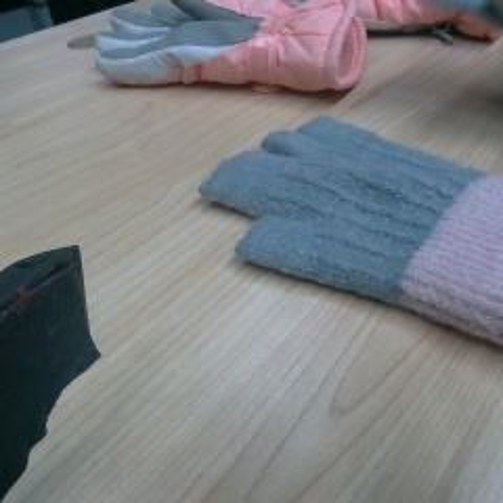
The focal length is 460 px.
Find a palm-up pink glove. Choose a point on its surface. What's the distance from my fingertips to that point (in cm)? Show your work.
Where the fingertips would meet: pixel (298, 282), depth ≈ 11.4 cm
Palm-up pink glove: pixel (271, 45), depth ≈ 28.5 cm
Ahead = object depth - fingertip depth = 28.5 - 11.4 = 17.1 cm
Right of the fingertips ≈ -0.2 cm
Down from the fingertips ≈ -13.7 cm
Total distance = sqrt(ahead^2 + right^2 + down^2) = sqrt(17.1^2 + (-0.2)^2 + (-13.7)^2) = 21.9 cm
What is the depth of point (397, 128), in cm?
26.2
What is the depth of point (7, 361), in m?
0.070
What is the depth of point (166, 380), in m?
0.146
